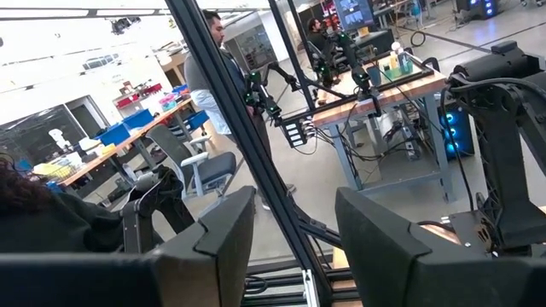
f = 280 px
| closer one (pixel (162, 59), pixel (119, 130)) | Pixel (119, 130). |
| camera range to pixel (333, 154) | 3.0 m. |
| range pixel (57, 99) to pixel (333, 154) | 4.3 m. |
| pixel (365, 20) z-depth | 3.3 m. |
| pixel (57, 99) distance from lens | 4.3 m. |
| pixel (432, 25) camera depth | 5.6 m. |
